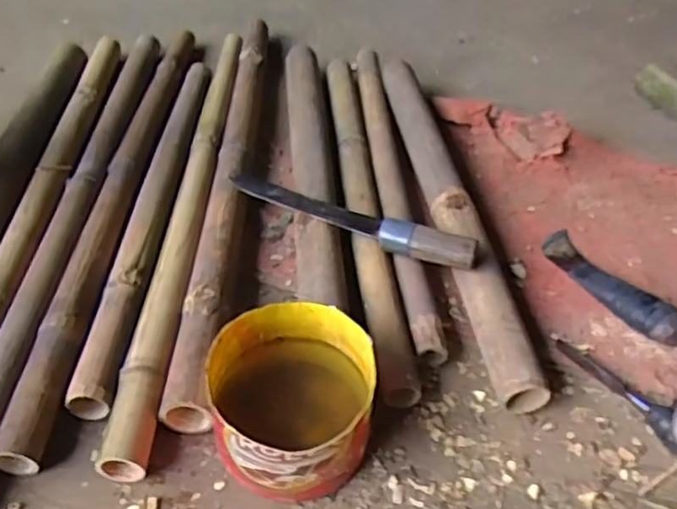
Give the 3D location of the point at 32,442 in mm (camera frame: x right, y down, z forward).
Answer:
(-268, 164, 581)

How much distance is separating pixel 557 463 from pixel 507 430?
0.05 m

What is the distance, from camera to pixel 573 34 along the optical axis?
1255 millimetres

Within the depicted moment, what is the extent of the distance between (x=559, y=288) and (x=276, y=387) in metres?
0.35

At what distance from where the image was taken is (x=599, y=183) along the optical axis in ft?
2.96

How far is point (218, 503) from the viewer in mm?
583

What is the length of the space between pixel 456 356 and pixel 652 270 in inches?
10.48

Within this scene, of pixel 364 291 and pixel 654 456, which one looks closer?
pixel 654 456

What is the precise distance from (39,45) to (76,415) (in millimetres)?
821

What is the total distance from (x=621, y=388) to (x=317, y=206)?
37.9 cm

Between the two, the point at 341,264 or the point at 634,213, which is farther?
the point at 634,213

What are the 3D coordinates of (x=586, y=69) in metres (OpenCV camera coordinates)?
(0.428, -0.319, 1.164)

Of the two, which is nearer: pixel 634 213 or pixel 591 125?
pixel 634 213

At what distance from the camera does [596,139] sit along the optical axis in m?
0.99

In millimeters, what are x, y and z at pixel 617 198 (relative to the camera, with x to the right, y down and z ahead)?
(365, -73, 879)

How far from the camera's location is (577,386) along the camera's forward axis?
0.69 m

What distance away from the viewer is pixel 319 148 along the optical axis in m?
0.89

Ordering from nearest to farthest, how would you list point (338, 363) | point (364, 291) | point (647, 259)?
point (338, 363) < point (364, 291) < point (647, 259)

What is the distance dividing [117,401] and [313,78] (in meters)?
0.61

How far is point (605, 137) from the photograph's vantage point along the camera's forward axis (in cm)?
99.5

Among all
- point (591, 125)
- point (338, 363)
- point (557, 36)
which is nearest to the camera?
point (338, 363)

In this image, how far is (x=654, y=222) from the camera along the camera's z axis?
0.85 metres

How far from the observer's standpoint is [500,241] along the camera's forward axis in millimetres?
819
